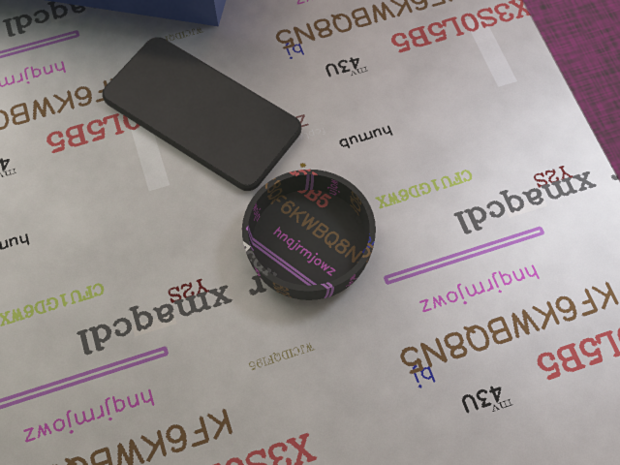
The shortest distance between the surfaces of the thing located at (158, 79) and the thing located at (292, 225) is 1.4 centimetres.
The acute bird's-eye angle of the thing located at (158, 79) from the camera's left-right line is 35 deg.
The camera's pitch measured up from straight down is 24 deg.
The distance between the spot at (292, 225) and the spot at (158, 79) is 17.1 centimetres.
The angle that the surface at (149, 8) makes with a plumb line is 0 deg.
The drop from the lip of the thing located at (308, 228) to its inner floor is 2.2 centimetres.
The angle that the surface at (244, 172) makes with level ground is 0 deg.
